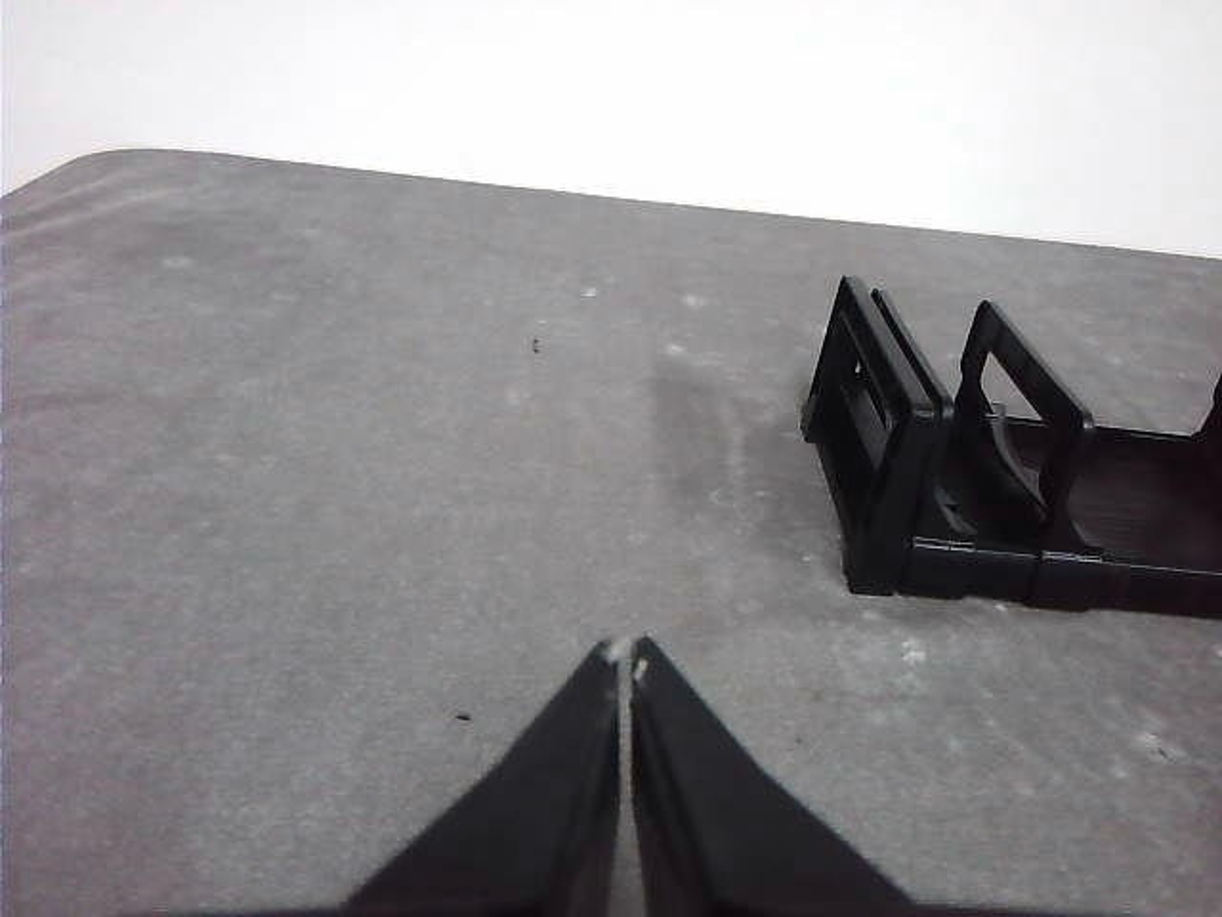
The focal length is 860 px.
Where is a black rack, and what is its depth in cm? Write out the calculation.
Location: (1058, 511)
Edges: (1005, 598), (1025, 341)
Span in pixels = √((1025 - 1005)² + (598 - 341)²) = 258 px
Physical span ≈ 9.9 cm
Distance from the camera = focal length × physical span / span in pixels = 860 × 9.9 / 258 = 33.0 cm
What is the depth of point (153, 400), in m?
0.38
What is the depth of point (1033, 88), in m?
0.67
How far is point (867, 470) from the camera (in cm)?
33.1
